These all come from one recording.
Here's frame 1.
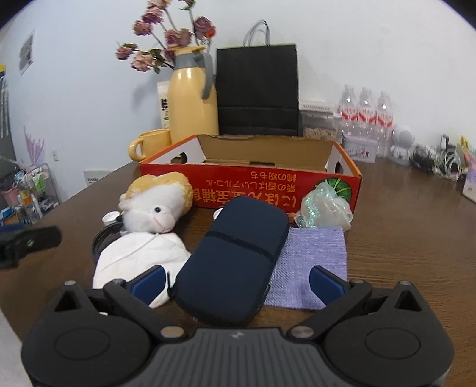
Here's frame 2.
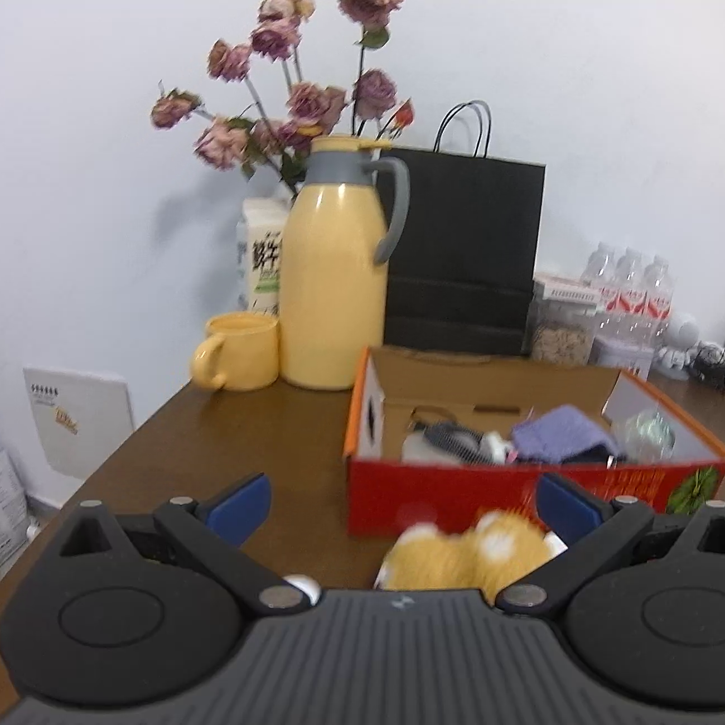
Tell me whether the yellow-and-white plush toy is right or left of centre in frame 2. right
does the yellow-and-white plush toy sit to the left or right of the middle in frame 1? left
